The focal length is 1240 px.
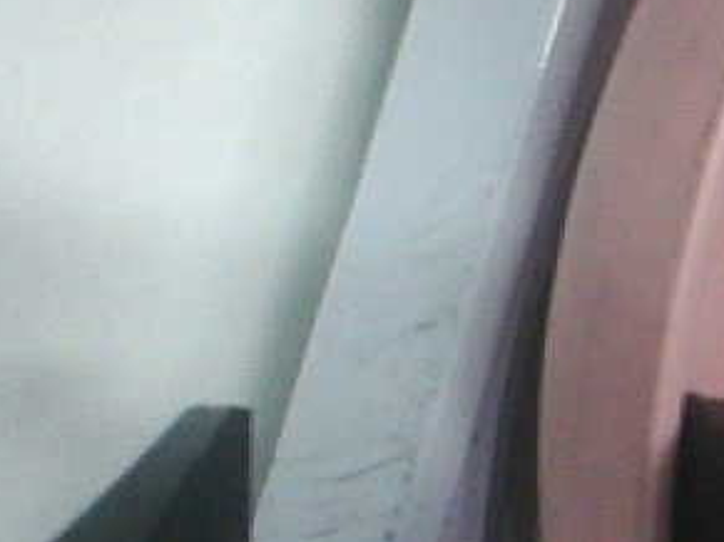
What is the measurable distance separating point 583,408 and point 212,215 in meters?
0.074

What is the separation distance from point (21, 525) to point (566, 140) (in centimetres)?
9.1

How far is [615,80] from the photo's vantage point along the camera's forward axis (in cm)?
13.5

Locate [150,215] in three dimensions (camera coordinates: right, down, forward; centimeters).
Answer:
(-2.9, -0.8, 17.6)

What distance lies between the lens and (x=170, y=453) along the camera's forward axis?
0.106 metres

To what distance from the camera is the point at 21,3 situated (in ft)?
0.519

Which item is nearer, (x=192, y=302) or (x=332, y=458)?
(x=332, y=458)

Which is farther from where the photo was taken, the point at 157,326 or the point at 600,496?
the point at 157,326

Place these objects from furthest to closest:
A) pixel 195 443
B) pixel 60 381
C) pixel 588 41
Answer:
pixel 60 381
pixel 588 41
pixel 195 443

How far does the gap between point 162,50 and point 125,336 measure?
0.040m

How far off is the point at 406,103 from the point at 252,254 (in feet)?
0.128

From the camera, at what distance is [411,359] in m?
0.154

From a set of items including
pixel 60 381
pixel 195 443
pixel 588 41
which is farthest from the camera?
pixel 60 381

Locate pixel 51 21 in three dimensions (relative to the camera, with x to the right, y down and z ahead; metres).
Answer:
(-0.040, -0.032, 0.161)

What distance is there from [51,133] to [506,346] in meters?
0.065

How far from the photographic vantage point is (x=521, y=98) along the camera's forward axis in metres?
0.145

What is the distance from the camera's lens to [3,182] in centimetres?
16.4

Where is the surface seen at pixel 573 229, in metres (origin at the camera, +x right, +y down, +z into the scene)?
(0.023, -0.004, 0.135)

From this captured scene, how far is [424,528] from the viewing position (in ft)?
0.501

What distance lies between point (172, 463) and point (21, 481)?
0.079 meters

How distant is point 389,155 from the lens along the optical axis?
0.162 metres

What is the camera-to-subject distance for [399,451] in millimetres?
153

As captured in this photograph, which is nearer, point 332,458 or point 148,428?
point 332,458
